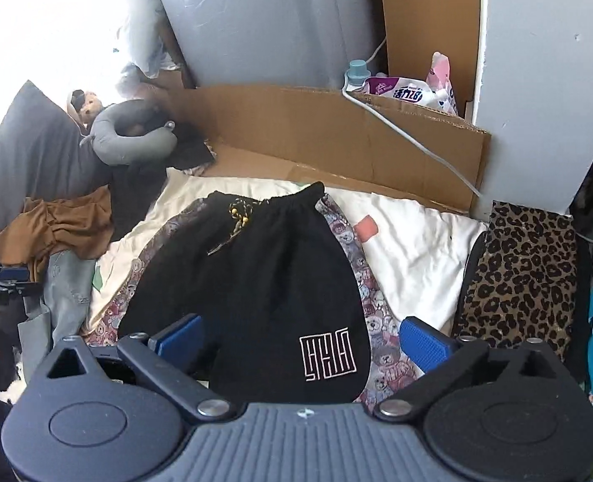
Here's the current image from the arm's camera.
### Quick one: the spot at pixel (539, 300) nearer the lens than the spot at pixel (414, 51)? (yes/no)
Yes

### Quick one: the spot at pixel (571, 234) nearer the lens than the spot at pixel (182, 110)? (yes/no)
Yes

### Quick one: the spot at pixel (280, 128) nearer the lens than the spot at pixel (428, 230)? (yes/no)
No

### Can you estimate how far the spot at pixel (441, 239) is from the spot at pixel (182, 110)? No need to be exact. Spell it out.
Eight hundred twenty-five millimetres

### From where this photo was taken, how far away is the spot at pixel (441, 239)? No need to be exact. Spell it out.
Five hundred forty-seven millimetres

